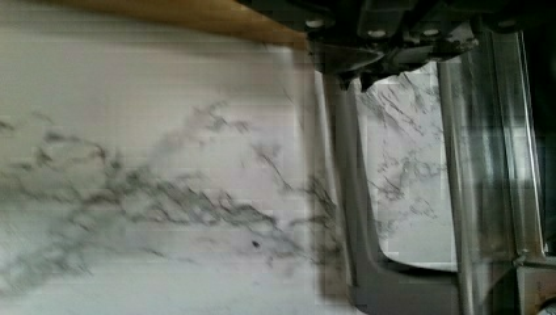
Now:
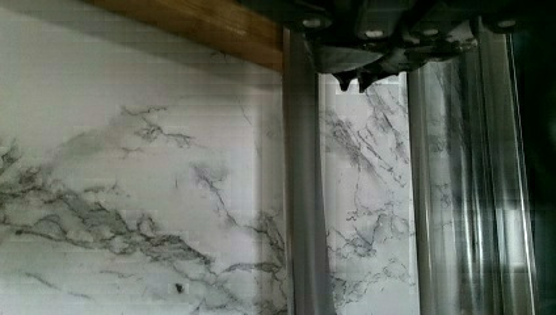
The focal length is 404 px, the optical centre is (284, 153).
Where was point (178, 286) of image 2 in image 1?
[255, 243]
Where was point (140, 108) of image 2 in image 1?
[206, 105]
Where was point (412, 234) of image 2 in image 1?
[433, 175]
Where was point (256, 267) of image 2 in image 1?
[310, 220]
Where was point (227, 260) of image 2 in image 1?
[288, 218]
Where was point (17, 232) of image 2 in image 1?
[134, 221]
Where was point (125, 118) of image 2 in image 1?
[196, 116]
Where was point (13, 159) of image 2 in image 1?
[120, 165]
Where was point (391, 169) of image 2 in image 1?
[412, 121]
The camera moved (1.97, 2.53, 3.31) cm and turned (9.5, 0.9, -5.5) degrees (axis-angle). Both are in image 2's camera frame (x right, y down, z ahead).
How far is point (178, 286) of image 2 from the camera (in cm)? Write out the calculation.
In image 1: (255, 243)
Lens distortion: small
With the camera's turn undone = (255, 243) rotated by (-9.5, -0.9, 5.5) degrees = (235, 313)
Disparity in x = 235 - 178 = 57 px
Pixels from centre = 235 - 284 = -49 px
Depth = (focal length * move right - pixels from centre * move ahead) / disparity = (404 * 1.97 - (-49) * 3.31) / 57 = (795.88 - (-162.19)) / 57 = 958.07 / 57 = 16.8 cm
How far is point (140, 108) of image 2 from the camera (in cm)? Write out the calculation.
In image 1: (206, 105)
Lens distortion: small
With the camera's turn undone = (206, 105) rotated by (-9.5, -0.9, 5.5) degrees = (202, 165)
Disparity in x = 202 - 140 = 62 px
Pixels from centre = 202 - 284 = -82 px
Depth = (focal length * move right - pixels from centre * move ahead) / disparity = (404 * 1.97 - (-82) * 3.31) / 62 = (795.88 - (-271.42)) / 62 = 1067.3 / 62 = 17.2 cm
